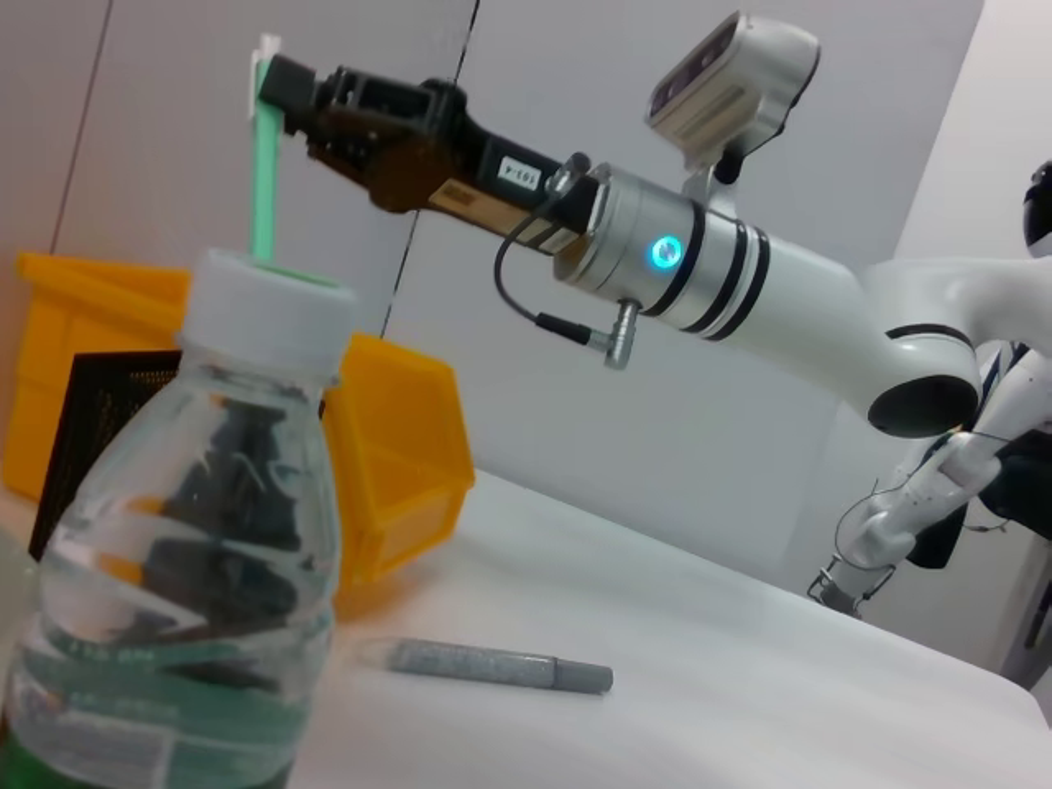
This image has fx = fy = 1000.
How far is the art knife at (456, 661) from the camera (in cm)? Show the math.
Real size ≈ 12.8 cm
Edge pixels: (354, 649), (612, 681)
Size in the image = √((612 − 354)² + (681 − 649)²) = 260 px
Depth = focal length × real size / size in the image = 1000 × 12.8 / 260 = 49.2 cm
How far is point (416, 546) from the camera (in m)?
0.531
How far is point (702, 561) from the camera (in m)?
0.815
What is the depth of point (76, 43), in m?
0.515
